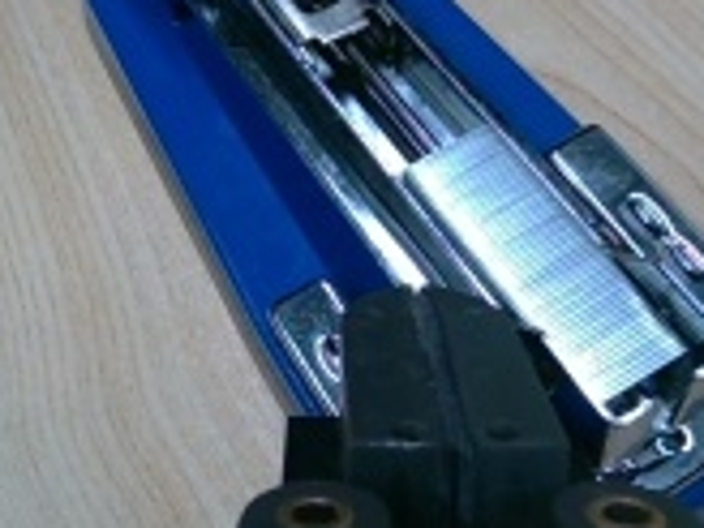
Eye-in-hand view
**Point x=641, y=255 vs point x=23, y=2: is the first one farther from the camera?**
No

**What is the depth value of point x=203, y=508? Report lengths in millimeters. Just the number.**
126

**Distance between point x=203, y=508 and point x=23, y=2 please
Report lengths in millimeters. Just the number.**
106

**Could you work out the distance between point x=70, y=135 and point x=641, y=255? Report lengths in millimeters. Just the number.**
97

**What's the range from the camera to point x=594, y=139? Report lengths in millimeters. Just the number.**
131

